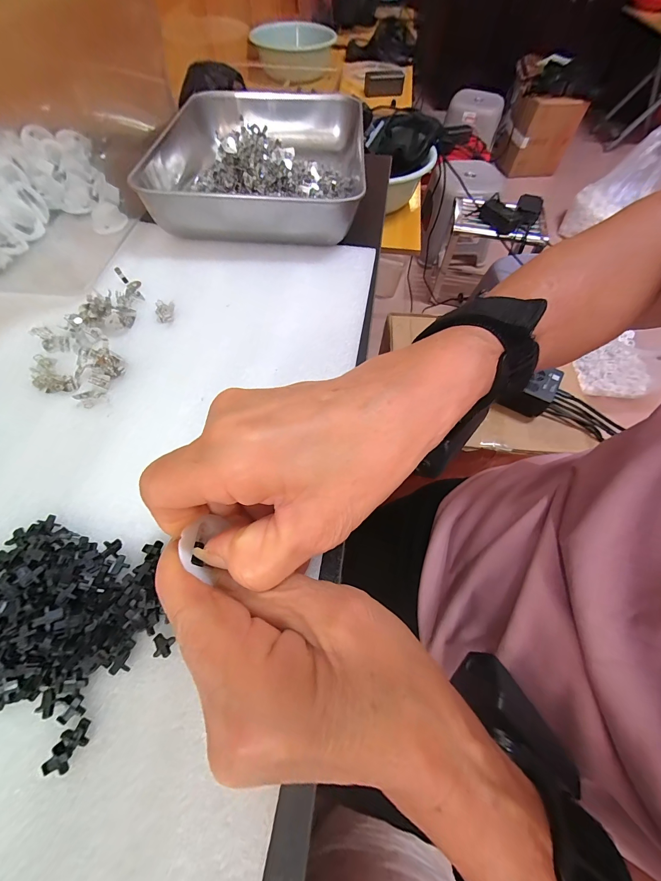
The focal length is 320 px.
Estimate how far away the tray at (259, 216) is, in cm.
33.1
